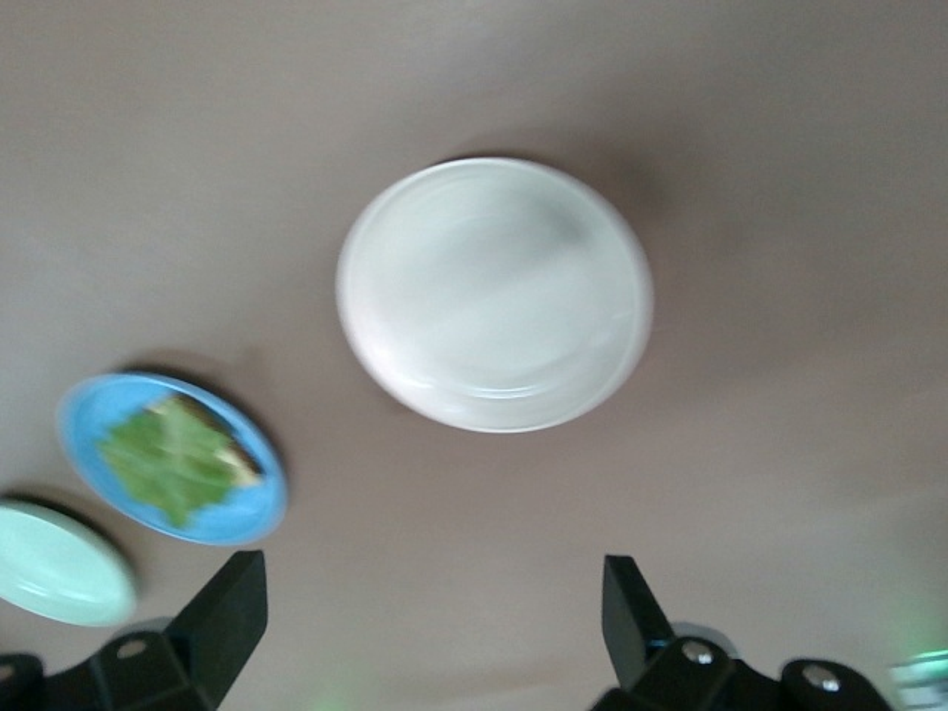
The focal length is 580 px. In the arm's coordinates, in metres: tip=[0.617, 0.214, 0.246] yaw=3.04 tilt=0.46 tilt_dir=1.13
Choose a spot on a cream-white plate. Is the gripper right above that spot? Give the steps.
Cream-white plate: pixel (495, 282)
Going straight down, the gripper lands at: (517, 255)
Error right in the picture ≈ -0.015 m
Error up in the picture ≈ -0.021 m
Picture right, in the arm's axes = (cos(yaw), sin(yaw)) = (cos(3.04), sin(3.04)) = (-0.995, 0.101)
Picture up, in the arm's axes = (-sin(yaw), cos(yaw)) = (-0.101, -0.995)
Move = error right · picture right + error up · picture up = -0.015 · (-0.995, 0.101) + (-0.021) · (-0.101, -0.995) = (0.017, 0.019) m
Target = tip + move = (0.617, 0.214) + (0.017, 0.019) = (0.634, 0.233) m
Length of the move = √(0.017² + 0.019²) = 0.025 m
Lined up (within 0.02 m)? 0.025 ≥ 0.02, so no
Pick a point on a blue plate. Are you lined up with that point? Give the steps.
Blue plate: pixel (104, 400)
Going straight down, the gripper lands at: (517, 255)
Error right in the picture ≈ -0.343 m
Error up in the picture ≈ -0.142 m
Picture right, in the arm's axes = (cos(yaw), sin(yaw)) = (cos(3.04), sin(3.04)) = (-0.995, 0.101)
Picture up, in the arm's axes = (-sin(yaw), cos(yaw)) = (-0.101, -0.995)
Move = error right · picture right + error up · picture up = -0.343 · (-0.995, 0.101) + (-0.142) · (-0.101, -0.995) = (0.356, 0.107) m
Target = tip + move = (0.617, 0.214) + (0.356, 0.107) = (0.973, 0.321) m
Length of the move = √(0.356² + 0.107²) = 0.372 m
Lined up (within 0.02 m)? 0.372 ≥ 0.02, so no
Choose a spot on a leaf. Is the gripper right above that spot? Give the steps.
Leaf: pixel (163, 452)
Going straight down, the gripper lands at: (517, 255)
Error right in the picture ≈ -0.295 m
Error up in the picture ≈ -0.183 m
Picture right, in the arm's axes = (cos(yaw), sin(yaw)) = (cos(3.04), sin(3.04)) = (-0.995, 0.101)
Picture up, in the arm's axes = (-sin(yaw), cos(yaw)) = (-0.101, -0.995)
Move = error right · picture right + error up · picture up = -0.295 · (-0.995, 0.101) + (-0.183) · (-0.101, -0.995) = (0.312, 0.152) m
Target = tip + move = (0.617, 0.214) + (0.312, 0.152) = (0.929, 0.366) m
Length of the move = √(0.312² + 0.152²) = 0.347 m
Lined up (within 0.02 m)? 0.347 ≥ 0.02, so no
